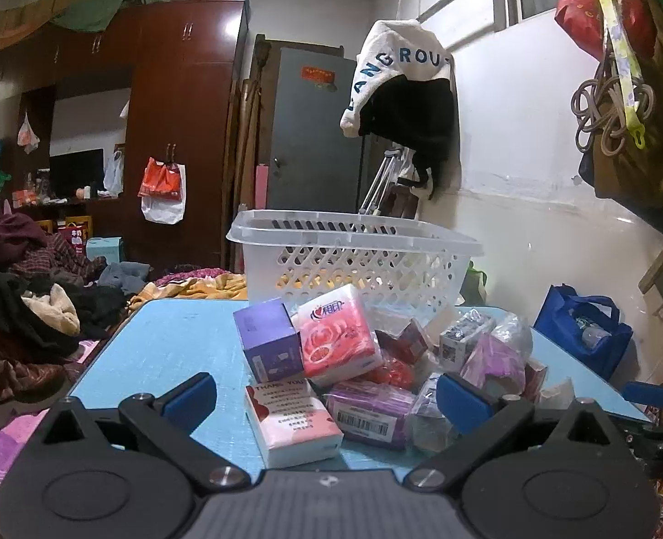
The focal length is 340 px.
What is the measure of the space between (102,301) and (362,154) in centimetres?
230.0

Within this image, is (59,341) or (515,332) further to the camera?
(59,341)

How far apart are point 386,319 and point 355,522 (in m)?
0.245

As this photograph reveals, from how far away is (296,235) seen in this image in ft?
1.004

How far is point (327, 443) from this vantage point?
0.197 m

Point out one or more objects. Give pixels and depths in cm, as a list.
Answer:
- pink tissue pack (337, 328): 25.7 cm
- purple box (269, 339): 22.3 cm
- purple pack (367, 414): 21.6 cm
- grey door (313, 137): 258.2 cm
- pink-and-white box (292, 423): 20.1 cm
- blue table (165, 339): 34.5 cm

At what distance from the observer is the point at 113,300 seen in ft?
3.331

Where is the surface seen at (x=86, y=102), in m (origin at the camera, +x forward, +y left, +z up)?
(2.171, 2.147, 1.557)

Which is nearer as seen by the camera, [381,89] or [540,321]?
[540,321]

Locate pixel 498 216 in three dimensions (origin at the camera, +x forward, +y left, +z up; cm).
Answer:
(107.3, -58.0, 19.4)

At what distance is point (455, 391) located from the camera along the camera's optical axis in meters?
0.115

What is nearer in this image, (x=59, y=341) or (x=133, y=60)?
(x=59, y=341)

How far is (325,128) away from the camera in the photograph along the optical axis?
8.480 ft

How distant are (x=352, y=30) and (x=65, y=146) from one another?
2.782 metres

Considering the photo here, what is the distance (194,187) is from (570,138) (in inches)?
86.98

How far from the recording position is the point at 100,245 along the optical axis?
2010 mm

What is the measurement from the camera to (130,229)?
2176 mm

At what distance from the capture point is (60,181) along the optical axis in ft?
6.949
